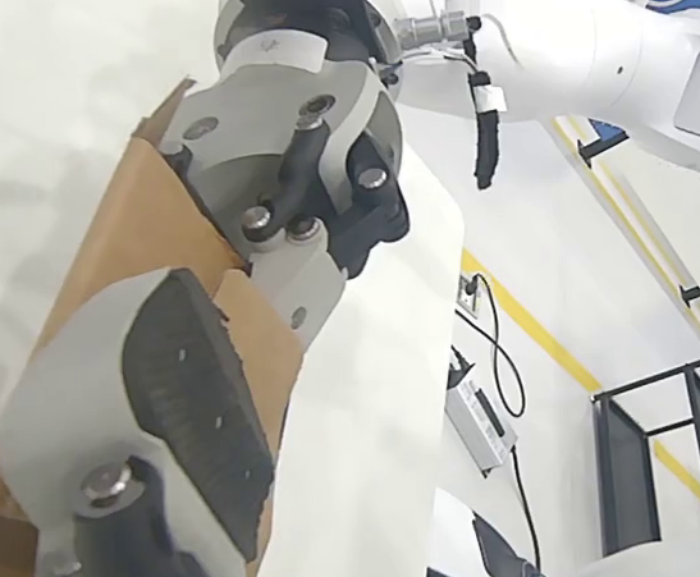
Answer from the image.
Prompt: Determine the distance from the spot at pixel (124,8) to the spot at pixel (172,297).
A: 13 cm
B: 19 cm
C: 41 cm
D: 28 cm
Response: C: 41 cm

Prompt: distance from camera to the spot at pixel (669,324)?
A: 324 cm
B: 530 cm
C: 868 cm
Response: A: 324 cm

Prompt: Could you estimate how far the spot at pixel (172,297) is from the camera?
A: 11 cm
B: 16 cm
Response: A: 11 cm

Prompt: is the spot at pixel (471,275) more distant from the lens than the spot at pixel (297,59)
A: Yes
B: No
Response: A: Yes

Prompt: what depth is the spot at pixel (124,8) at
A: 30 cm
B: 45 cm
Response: B: 45 cm

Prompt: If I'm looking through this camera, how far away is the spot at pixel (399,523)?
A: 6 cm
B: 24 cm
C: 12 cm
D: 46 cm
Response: D: 46 cm

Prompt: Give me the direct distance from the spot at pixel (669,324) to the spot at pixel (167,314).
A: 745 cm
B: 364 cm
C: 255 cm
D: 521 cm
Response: B: 364 cm

